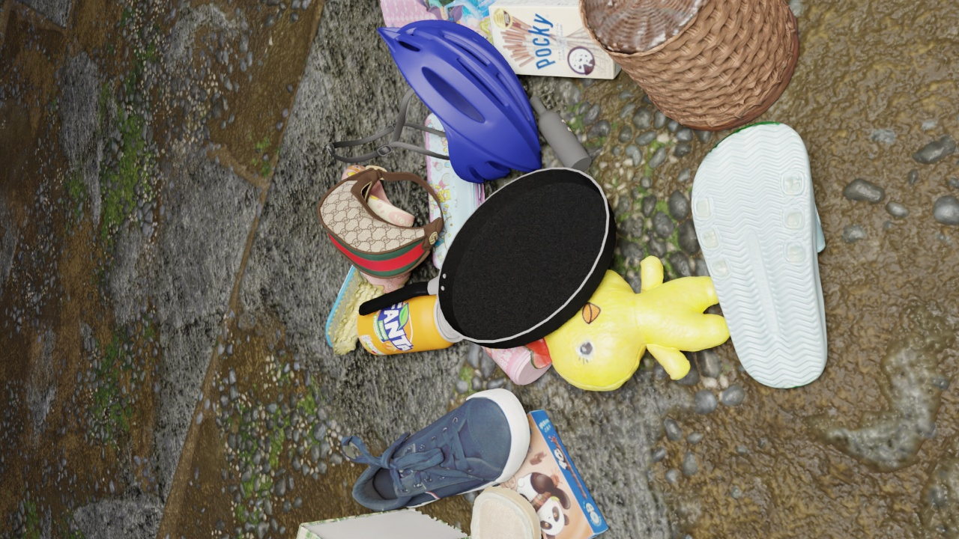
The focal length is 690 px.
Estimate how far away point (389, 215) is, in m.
0.903
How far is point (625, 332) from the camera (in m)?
0.667
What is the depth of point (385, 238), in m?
0.843
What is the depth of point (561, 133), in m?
0.795
